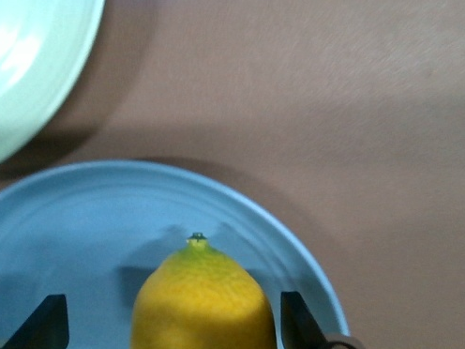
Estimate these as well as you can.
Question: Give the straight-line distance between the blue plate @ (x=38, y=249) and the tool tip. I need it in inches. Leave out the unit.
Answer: 2.7

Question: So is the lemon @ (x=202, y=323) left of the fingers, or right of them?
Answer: right

